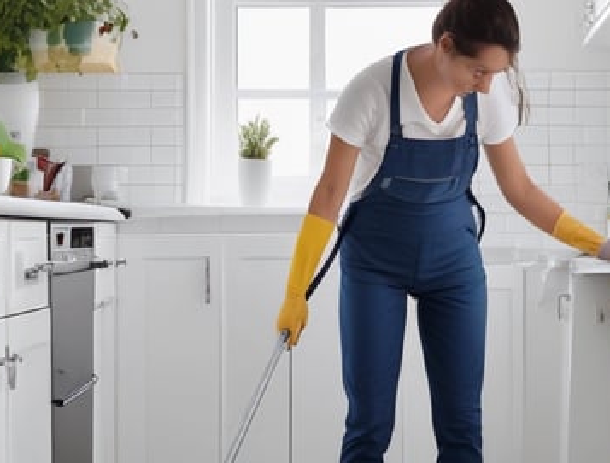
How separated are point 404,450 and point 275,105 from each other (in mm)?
1364

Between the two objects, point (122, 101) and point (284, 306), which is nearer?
point (284, 306)

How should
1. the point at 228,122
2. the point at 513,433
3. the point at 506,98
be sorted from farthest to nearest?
1. the point at 228,122
2. the point at 513,433
3. the point at 506,98

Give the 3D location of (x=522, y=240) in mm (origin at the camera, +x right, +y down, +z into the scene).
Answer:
(711, 28, 4097)

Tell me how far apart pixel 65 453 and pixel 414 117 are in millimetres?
1120

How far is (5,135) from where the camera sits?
11.8 feet

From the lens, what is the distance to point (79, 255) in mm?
3136

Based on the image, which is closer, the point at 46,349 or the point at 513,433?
the point at 46,349

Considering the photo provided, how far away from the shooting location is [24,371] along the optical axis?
102 inches

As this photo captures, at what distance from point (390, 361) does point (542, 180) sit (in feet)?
4.85

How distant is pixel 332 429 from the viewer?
3786 millimetres

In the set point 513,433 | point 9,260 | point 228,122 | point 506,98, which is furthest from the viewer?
point 228,122

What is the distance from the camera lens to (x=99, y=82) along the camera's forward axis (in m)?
4.26

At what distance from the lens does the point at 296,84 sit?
446 cm

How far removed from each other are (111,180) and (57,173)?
0.27 m

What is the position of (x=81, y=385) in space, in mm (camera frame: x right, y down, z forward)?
(-553, 380, 3109)

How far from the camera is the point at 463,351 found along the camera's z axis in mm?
2893

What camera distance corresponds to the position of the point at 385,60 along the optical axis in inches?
115

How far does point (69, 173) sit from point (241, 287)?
0.65m

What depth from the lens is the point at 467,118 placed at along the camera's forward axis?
9.51ft

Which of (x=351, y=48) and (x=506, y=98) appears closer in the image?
(x=506, y=98)

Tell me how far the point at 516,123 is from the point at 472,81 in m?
0.34

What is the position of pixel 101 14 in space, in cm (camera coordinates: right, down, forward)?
(-65, -70, 406)
